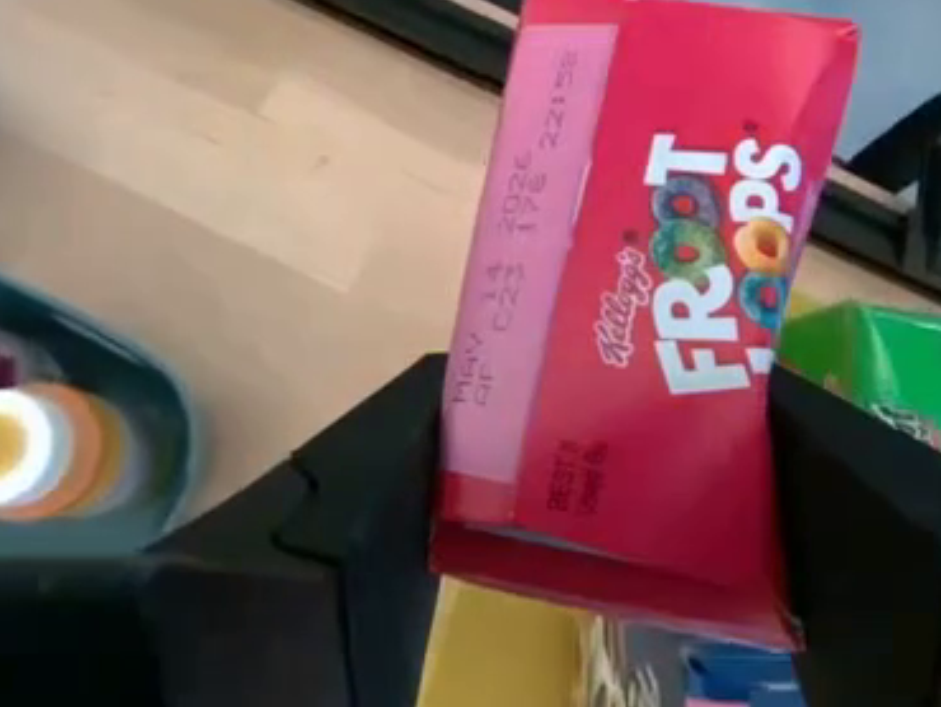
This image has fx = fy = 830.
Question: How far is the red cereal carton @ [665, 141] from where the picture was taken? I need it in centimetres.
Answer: 9.3

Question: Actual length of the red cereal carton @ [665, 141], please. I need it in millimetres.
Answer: 69

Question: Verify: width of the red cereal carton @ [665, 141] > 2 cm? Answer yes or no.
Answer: Yes

